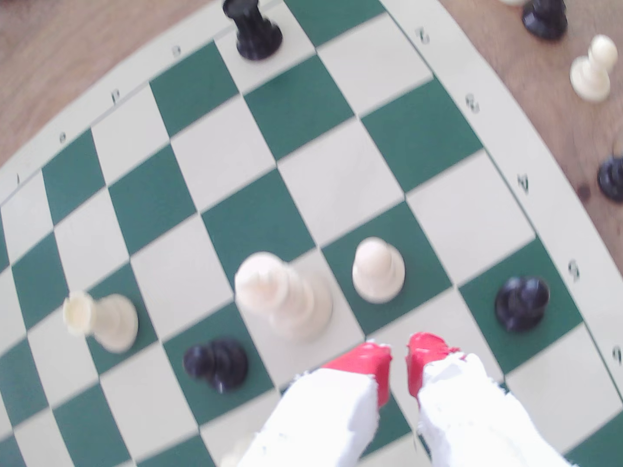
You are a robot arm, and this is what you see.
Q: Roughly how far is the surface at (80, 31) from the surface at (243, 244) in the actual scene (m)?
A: Approx. 0.173 metres
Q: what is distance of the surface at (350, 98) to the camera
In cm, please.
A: Approx. 21.1 centimetres
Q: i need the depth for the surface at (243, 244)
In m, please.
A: Approx. 0.207 metres
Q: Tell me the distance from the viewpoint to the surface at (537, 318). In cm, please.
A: Approx. 16.8 centimetres
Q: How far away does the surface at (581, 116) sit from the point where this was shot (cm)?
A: Approx. 19.2 centimetres
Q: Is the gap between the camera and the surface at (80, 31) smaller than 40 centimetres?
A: Yes
